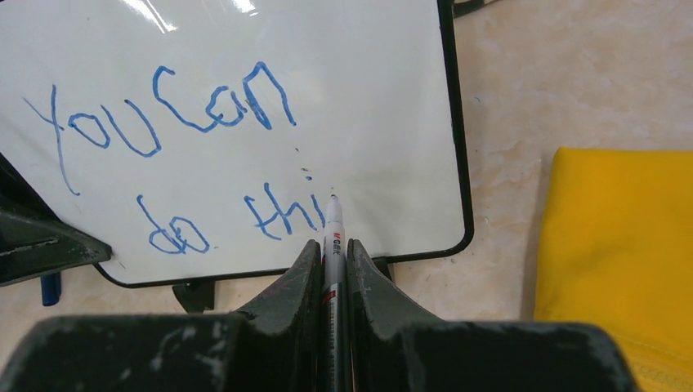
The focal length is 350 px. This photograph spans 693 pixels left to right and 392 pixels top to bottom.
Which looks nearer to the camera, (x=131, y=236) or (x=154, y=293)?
(x=131, y=236)

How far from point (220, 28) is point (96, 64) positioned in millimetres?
77

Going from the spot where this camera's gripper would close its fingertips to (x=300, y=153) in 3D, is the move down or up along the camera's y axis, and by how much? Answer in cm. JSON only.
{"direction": "up", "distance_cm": 4.6}

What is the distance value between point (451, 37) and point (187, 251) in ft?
0.746

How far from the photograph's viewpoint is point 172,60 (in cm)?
18.2

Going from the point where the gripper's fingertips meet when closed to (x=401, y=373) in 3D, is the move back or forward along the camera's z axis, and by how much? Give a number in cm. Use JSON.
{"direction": "back", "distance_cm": 11.8}

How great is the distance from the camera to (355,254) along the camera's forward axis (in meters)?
0.122

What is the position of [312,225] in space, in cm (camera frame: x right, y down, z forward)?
(-2.3, 1.8, 23.4)

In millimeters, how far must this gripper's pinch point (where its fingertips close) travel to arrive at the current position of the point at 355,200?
71

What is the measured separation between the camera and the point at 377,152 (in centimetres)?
19.7

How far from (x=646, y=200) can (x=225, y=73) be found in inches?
10.07

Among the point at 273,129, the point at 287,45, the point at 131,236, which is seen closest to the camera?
the point at 287,45

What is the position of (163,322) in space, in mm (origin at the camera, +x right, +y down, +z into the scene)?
(-18, 12, 34)

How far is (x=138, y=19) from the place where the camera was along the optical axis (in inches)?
6.80

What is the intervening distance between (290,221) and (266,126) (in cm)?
6.7

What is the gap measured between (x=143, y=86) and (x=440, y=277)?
226 millimetres

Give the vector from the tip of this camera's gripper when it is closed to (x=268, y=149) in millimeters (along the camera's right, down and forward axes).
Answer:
(-41, -49, 56)

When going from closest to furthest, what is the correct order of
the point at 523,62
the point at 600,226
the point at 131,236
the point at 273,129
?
1. the point at 273,129
2. the point at 600,226
3. the point at 131,236
4. the point at 523,62

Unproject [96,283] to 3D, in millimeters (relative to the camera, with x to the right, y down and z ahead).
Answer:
(-242, 82, 337)

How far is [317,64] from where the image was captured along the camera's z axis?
0.569 feet

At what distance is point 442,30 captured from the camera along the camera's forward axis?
0.158 metres

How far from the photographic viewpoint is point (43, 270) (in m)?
0.263

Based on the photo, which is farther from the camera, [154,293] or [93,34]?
[154,293]

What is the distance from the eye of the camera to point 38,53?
0.622 feet

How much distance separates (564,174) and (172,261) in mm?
293

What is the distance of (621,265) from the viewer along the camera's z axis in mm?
205

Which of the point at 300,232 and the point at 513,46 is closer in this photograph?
the point at 300,232
